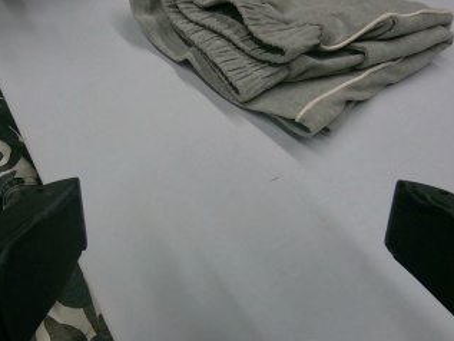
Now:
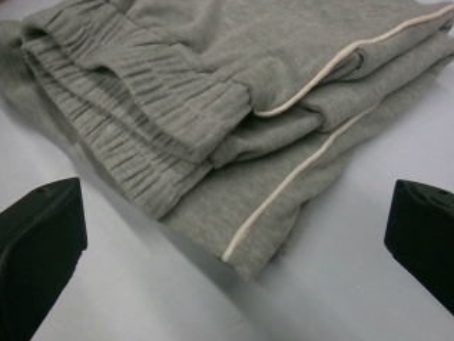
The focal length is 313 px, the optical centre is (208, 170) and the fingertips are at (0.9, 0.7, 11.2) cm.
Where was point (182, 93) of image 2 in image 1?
[273, 27]
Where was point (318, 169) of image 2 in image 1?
[356, 89]
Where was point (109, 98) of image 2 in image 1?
[220, 23]
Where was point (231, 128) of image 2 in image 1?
[308, 46]
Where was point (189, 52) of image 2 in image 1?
[275, 10]
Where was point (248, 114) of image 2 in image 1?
[317, 44]
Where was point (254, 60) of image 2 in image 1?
[322, 17]
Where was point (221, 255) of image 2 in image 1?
[294, 117]
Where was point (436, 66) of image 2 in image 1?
[437, 47]
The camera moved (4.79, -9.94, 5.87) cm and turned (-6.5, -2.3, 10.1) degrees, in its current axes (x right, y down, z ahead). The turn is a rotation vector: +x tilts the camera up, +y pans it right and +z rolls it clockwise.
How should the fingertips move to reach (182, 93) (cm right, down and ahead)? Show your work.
In image 1: (273, 27)
Lens distortion: small
Corrected for the turn = (273, 27) rotated by (6.5, 2.3, -10.1) degrees = (259, -31)
Parallax in y = -31 - 93 = -124 px
Pixels from centre = -31 - 170 = -201 px
Depth = (focal length · move down - pixels from centre · move ahead) / parallax = (313 · (-9.94) - (-201) · 5.87) / (-124) = (-3111.22 - (-1179.87)) / (-124) = -1931.35 / (-124) = 15.6 cm
Right of the camera = (x - centre x) · depth / focal length = (182 - 208) · 15.6 / 313 = -1.3 cm
Down from the camera = (y - centre y) · depth / focal length = (93 - 170) · 15.6 / 313 = -3.8 cm
Offset = (right, down, depth) - fingertips = (-1.3, -3.8, 15.6) - (0.9, 0.7, 11.2) = (-2.2, -4.5, 4.4) cm
Between the fingers? no
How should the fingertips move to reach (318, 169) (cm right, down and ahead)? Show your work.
In image 1: (356, 89)
Lens distortion: small
Corrected for the turn = (356, 89) rotated by (6.5, 2.3, -10.1) degrees = (357, 20)
Parallax in y = 20 - 169 = -149 px
Pixels from centre = 20 - 170 = -150 px
Depth = (focal length · move down - pixels from centre · move ahead) / parallax = (313 · (-9.94) - (-150) · 5.87) / (-149) = (-3111.22 - (-880.5)) / (-149) = -2230.72 / (-149) = 15.0 cm
Right of the camera = (x - centre x) · depth / focal length = (318 - 208) · 15.0 / 313 = 5.3 cm
Down from the camera = (y - centre y) · depth / focal length = (169 - 170) · 15.0 / 313 = 0.0 cm
Offset = (right, down, depth) - fingertips = (5.3, 0.0, 15.0) - (0.9, 0.7, 11.2) = (4.4, -0.7, 3.8) cm
Between the fingers? no
